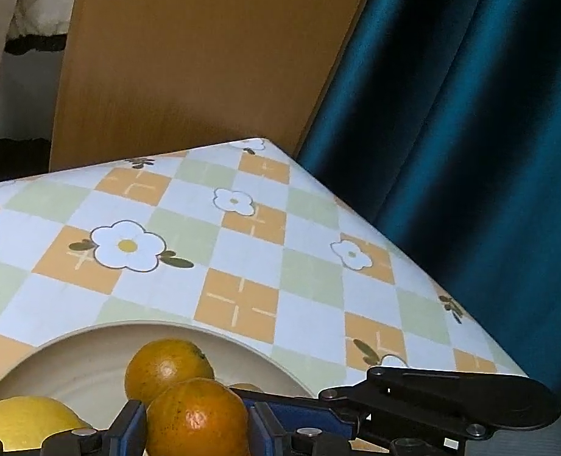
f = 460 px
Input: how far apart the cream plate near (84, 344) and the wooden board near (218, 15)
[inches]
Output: 15.3 inches
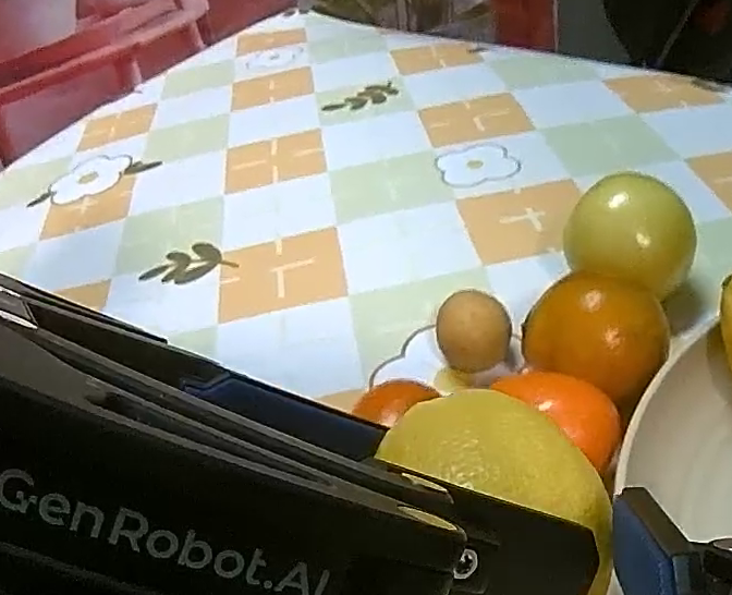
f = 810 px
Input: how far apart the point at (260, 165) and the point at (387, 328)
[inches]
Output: 6.6 inches
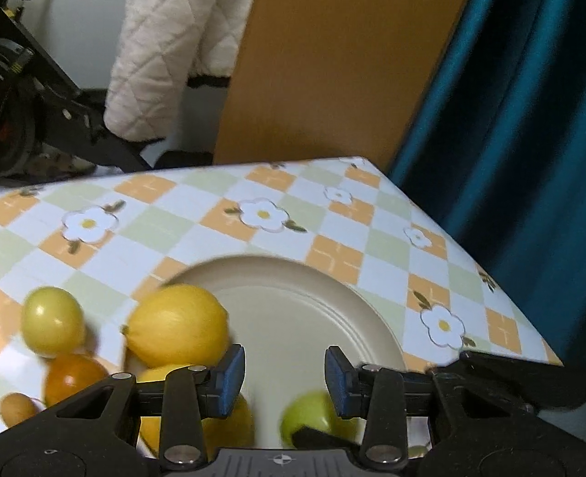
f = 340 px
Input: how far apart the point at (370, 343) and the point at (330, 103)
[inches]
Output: 16.2 inches
